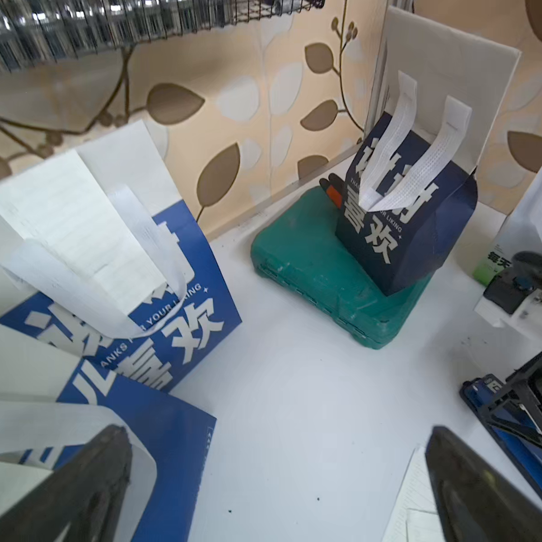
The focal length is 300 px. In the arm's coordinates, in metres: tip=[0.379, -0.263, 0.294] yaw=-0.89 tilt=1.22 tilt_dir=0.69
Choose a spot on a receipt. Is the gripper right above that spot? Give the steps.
Receipt: pixel (70, 225)
Going straight down, the gripper lands at: (287, 530)
Error right in the image ≈ -0.177 m
Error up in the image ≈ 0.171 m
Image right, in the arm's axes = (cos(yaw), sin(yaw)) = (cos(-0.89), sin(-0.89)) = (0.629, -0.777)
Image up, in the arm's axes = (-sin(yaw), cos(yaw)) = (0.777, 0.629)
Move = error right * image right + error up * image up = -0.177 * (0.629, -0.777) + 0.171 * (0.777, 0.629) = (0.022, 0.245) m
Target = tip + move = (0.379, -0.263) + (0.022, 0.245) = (0.401, -0.018) m
Distance to move = sqrt(0.022^2 + 0.245^2) = 0.246 m
Lined up (within 0.02 m)? 0.246 >= 0.02, so no
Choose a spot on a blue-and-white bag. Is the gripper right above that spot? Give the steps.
Blue-and-white bag: pixel (202, 301)
Going straight down, the gripper lands at: (287, 530)
Error right in the image ≈ -0.095 m
Error up in the image ≈ 0.190 m
Image right, in the arm's axes = (cos(yaw), sin(yaw)) = (cos(-0.89), sin(-0.89)) = (0.629, -0.777)
Image up, in the arm's axes = (-sin(yaw), cos(yaw)) = (0.777, 0.629)
Move = error right * image right + error up * image up = -0.095 * (0.629, -0.777) + 0.190 * (0.777, 0.629) = (0.088, 0.193) m
Target = tip + move = (0.379, -0.263) + (0.088, 0.193) = (0.467, -0.070) m
Distance to move = sqrt(0.088^2 + 0.193^2) = 0.212 m
Lined up (within 0.02 m)? 0.212 >= 0.02, so no
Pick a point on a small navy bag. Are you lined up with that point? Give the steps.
Small navy bag: pixel (408, 234)
Going straight down, the gripper lands at: (287, 530)
Error right in the image ≈ 0.133 m
Error up in the image ≈ 0.215 m
Image right, in the arm's axes = (cos(yaw), sin(yaw)) = (cos(-0.89), sin(-0.89)) = (0.629, -0.777)
Image up, in the arm's axes = (-sin(yaw), cos(yaw)) = (0.777, 0.629)
Move = error right * image right + error up * image up = 0.133 * (0.629, -0.777) + 0.215 * (0.777, 0.629) = (0.251, 0.032) m
Target = tip + move = (0.379, -0.263) + (0.251, 0.032) = (0.630, -0.231) m
Distance to move = sqrt(0.251^2 + 0.032^2) = 0.253 m
Lined up (within 0.02 m)? 0.253 >= 0.02, so no
